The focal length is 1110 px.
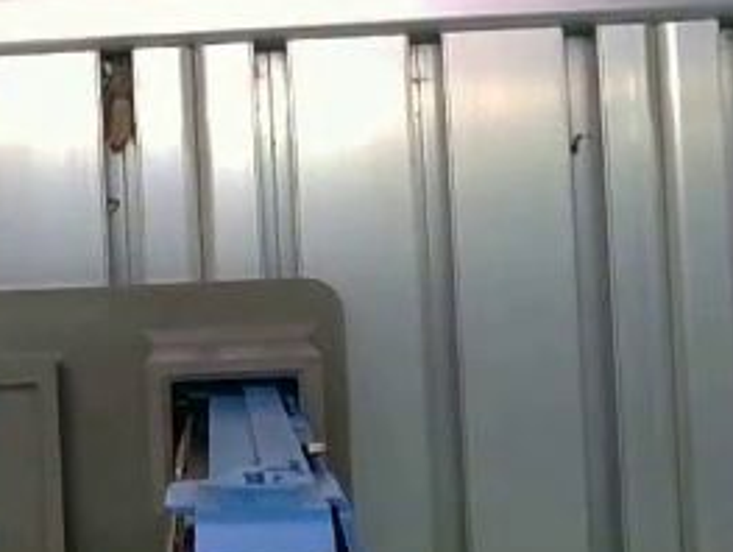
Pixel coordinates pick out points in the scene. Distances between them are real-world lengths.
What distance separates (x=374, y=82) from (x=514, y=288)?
0.064 m

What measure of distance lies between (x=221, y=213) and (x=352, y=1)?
0.212ft

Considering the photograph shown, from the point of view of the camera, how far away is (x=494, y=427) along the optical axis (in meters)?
0.296

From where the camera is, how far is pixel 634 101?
297 millimetres

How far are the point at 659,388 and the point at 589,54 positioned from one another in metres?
0.088

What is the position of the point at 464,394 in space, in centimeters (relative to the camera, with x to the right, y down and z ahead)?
(2.4, 3.0, 29.3)

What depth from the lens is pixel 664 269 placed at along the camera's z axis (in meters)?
0.301

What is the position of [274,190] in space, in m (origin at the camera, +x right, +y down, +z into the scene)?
(-0.024, -0.022, 0.287)

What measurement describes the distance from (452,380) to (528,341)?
0.022 m

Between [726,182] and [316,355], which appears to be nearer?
[316,355]

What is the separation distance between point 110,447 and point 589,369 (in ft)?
0.409

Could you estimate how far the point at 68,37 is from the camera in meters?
0.277

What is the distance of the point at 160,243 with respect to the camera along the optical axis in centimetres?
28.2

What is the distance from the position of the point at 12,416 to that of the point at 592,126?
0.166 metres

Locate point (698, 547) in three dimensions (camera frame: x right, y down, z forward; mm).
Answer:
(84, 69, 304)

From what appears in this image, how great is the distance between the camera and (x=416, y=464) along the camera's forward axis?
29.2 centimetres

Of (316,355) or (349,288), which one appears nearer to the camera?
(316,355)

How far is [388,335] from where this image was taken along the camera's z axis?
11.43 inches

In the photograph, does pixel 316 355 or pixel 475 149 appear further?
pixel 475 149

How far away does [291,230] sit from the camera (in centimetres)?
28.8

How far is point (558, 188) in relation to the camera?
296mm
